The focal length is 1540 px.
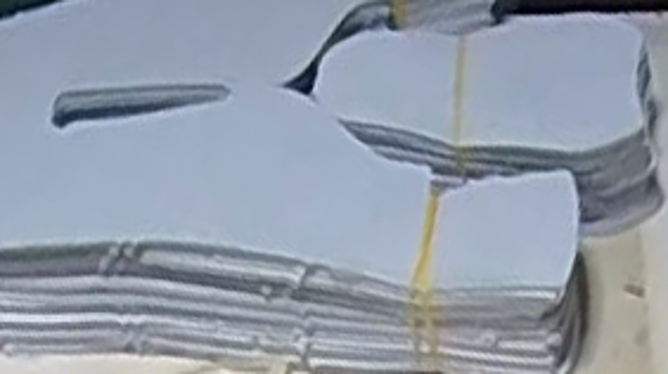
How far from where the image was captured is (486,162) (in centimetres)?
50.9

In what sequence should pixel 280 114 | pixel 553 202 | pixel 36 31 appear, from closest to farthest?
pixel 553 202 < pixel 280 114 < pixel 36 31

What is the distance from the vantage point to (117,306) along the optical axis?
0.487 meters

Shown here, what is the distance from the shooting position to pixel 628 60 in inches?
21.81

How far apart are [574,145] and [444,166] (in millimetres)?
44

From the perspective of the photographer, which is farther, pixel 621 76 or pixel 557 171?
pixel 621 76

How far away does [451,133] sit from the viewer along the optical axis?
20.28 inches

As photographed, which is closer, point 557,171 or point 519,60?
point 557,171

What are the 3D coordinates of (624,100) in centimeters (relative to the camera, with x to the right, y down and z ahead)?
(9.8, -2.9, 52.2)

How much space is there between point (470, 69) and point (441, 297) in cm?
12.1

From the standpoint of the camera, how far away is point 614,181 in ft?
1.674

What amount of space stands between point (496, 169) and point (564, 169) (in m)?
0.029

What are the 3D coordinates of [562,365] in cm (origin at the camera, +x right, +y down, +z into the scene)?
(7.0, 5.4, 46.7)

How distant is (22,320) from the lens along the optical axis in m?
0.498

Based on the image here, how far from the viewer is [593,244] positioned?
0.524 m

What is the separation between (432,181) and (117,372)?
11.9 cm

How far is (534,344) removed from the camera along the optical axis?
1.503 feet

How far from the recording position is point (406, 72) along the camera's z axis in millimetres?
547

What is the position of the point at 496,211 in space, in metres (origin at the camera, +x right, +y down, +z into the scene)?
(0.050, 0.008, 0.478)

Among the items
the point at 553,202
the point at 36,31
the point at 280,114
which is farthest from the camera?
the point at 36,31

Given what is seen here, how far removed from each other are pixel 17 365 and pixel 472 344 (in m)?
0.150

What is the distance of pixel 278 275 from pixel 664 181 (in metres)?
0.158
